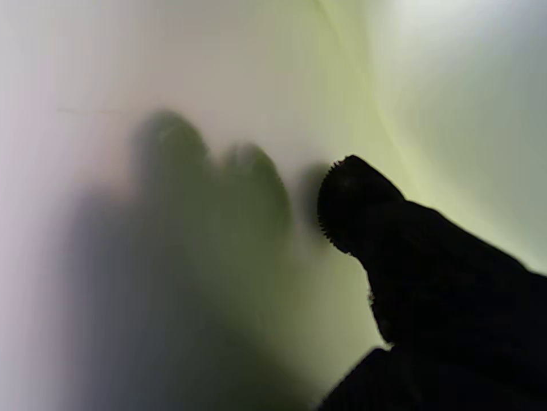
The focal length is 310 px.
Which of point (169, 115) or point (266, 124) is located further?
point (266, 124)

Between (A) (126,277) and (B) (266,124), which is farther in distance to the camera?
(B) (266,124)

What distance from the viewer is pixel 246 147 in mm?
90

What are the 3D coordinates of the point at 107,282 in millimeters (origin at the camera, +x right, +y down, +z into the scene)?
(-35, 16, 65)

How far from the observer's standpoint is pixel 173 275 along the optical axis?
0.075m

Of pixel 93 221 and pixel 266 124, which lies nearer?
pixel 93 221

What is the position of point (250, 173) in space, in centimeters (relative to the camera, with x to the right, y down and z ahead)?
(-0.7, -0.9, 9.1)

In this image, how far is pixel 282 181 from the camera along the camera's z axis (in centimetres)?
9.9

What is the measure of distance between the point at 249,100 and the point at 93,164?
0.047 metres

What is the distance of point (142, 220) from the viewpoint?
70 mm

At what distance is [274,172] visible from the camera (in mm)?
97

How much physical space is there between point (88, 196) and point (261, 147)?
49 mm

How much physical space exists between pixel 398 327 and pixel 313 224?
48 mm

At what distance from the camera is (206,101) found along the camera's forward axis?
3.22 inches

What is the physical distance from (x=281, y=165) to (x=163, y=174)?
3.9cm

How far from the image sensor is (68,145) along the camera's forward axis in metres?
0.061

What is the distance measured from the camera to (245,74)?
91mm

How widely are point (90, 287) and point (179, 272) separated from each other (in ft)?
0.063

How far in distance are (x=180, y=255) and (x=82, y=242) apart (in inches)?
0.85

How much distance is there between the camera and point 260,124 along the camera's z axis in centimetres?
9.4

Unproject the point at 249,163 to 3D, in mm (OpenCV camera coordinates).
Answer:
(-7, -12, 91)
